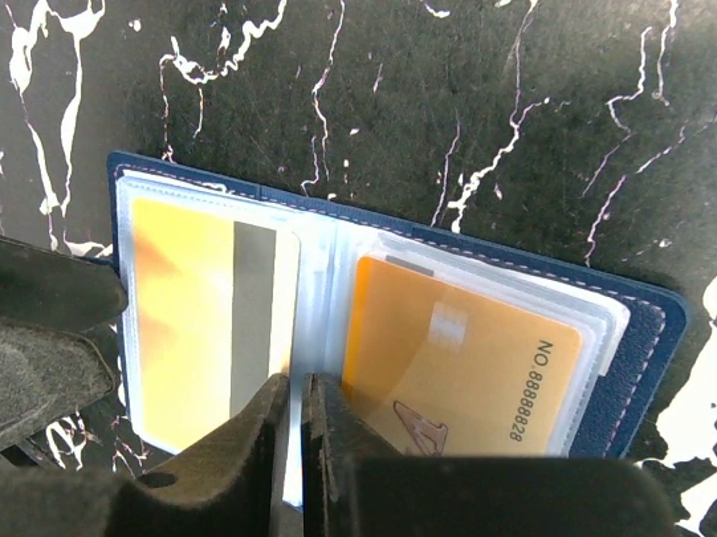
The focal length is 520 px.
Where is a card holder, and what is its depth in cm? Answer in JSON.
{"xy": [491, 297], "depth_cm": 11.2}
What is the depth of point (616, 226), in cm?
10.2
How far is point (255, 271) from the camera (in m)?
0.142
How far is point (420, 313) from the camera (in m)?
0.121
